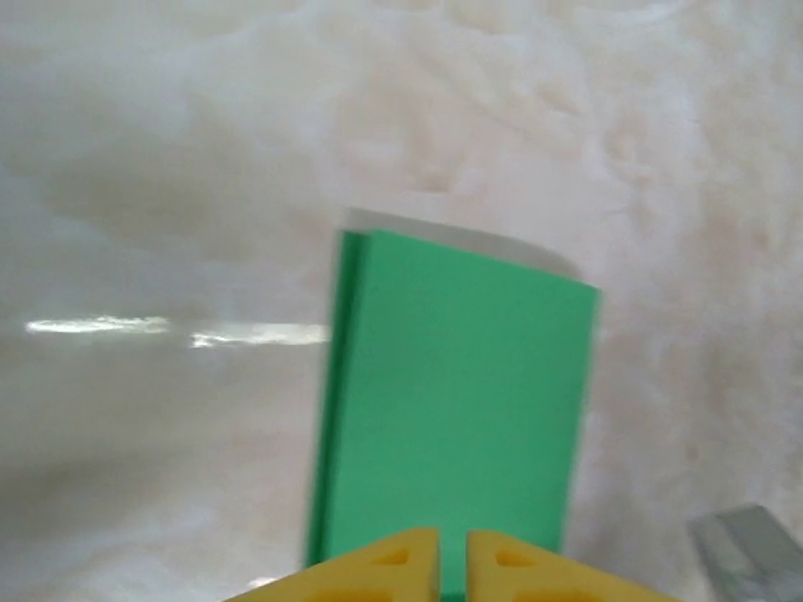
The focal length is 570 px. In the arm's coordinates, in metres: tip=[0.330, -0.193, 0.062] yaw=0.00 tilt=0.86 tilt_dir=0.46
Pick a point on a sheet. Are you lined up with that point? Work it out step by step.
Sheet: pixel (453, 417)
Spot straight below the gripper: (309, 488)
Gap right in the picture ≈ 0.043 m
Gap up in the picture ≈ 0.009 m
Picture right, in the arm's axes = (cos(yaw), sin(yaw)) = (cos(0.00), sin(0.00)) = (1.000, 0.000)
Picture up, in the arm's axes = (-sin(yaw), cos(yaw)) = (0.000, 1.000)
Move = gap right × picture right + gap up × picture up = 0.043 × (1.000, 0.000) + 0.009 × (0.000, 1.000) = (0.043, 0.009) m
Target = tip + move = (0.330, -0.193) + (0.043, 0.009) = (0.373, -0.184) m
Length of the move = √(0.043² + 0.009²) = 0.044 m
Lined up (within 0.02 m)? 0.044 ≥ 0.02, so no
